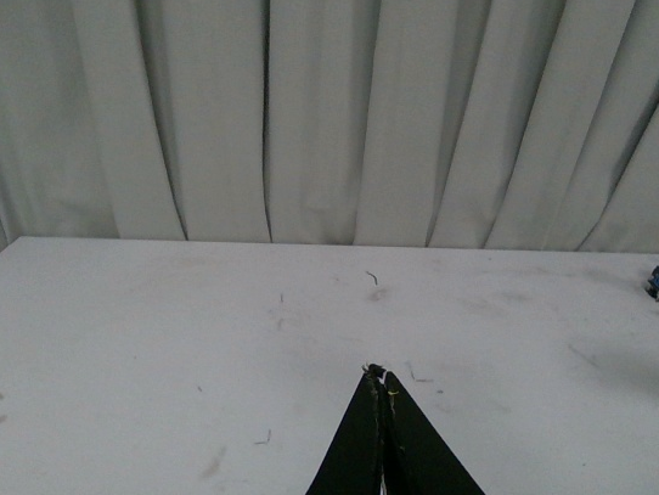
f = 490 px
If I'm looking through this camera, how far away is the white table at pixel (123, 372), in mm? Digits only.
475
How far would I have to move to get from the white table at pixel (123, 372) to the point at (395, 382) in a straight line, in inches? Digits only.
17.8
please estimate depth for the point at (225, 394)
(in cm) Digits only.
45.2
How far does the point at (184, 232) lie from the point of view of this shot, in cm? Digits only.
69.9
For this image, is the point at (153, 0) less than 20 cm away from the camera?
No.
